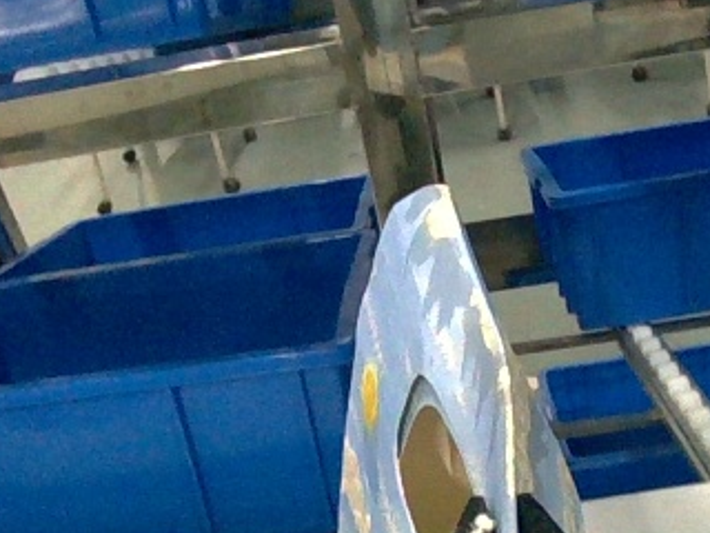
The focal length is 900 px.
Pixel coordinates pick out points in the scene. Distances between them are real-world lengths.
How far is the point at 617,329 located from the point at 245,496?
1.711 feet

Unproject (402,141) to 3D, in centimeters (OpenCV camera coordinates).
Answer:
(2.7, -6.9, 49.8)

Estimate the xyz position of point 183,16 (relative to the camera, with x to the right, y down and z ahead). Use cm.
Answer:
(-14.2, -20.8, 77.1)

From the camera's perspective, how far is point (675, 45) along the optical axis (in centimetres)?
46.0

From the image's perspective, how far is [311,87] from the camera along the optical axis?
489 mm

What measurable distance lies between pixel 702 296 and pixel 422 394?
3.051 ft

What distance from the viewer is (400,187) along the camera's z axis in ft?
1.700

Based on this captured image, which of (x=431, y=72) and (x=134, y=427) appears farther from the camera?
(x=134, y=427)

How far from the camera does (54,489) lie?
2.370ft

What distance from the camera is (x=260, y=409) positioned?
2.240ft

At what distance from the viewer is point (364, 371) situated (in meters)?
0.184

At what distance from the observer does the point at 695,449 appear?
75.4 cm

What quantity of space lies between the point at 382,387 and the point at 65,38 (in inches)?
27.17

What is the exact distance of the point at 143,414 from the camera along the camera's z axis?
2.269 feet

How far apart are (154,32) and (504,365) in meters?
0.723

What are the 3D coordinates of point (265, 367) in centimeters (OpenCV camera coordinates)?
(-6.6, 7.5, 66.7)

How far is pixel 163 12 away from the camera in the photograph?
0.769m

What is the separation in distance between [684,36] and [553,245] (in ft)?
2.088

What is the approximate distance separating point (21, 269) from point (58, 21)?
45.8 cm
